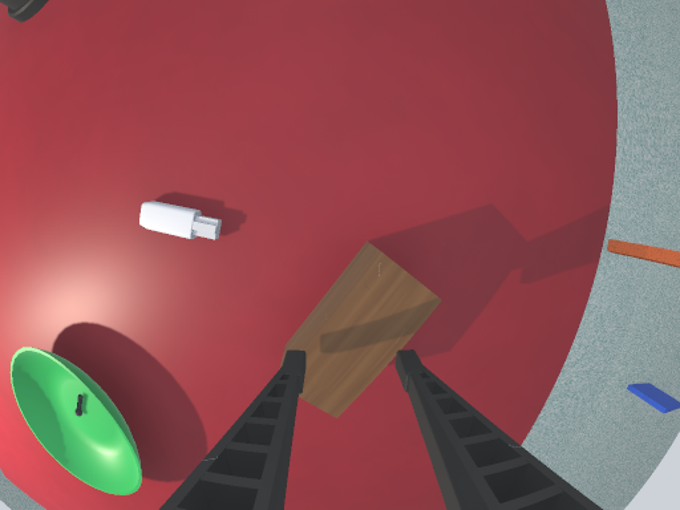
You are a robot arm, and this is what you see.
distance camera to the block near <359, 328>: 14.2 cm.
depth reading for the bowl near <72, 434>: 18.5 cm.
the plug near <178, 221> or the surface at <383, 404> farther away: The surface at <383, 404>.
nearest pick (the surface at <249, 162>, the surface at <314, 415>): The surface at <249, 162>.
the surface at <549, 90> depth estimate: 17.2 cm.
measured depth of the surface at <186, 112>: 16.3 cm.
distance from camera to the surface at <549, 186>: 18.4 cm.
